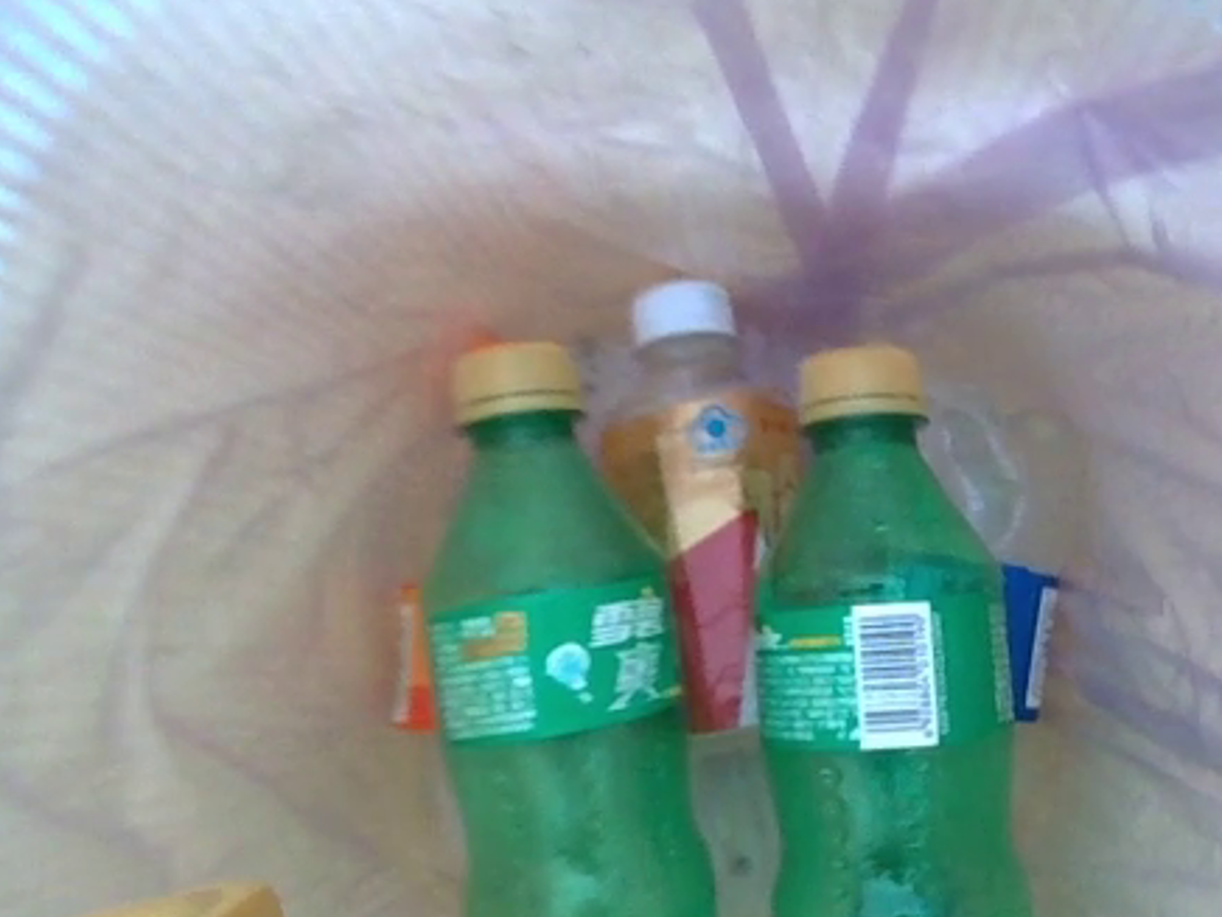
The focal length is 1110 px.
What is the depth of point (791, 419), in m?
0.31
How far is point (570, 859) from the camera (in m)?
0.25
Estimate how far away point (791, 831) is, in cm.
25.8
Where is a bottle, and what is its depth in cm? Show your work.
Pixel: (901, 895)
Edges: (760, 702), (1007, 687)
Size in pixels = √((1007 − 760)² + (702 − 687)²) = 247 px
True size ≈ 5.7 cm
Depth = focal length × true size ÷ size in pixels = 1110 × 5.7 ÷ 247 = 25.6 cm
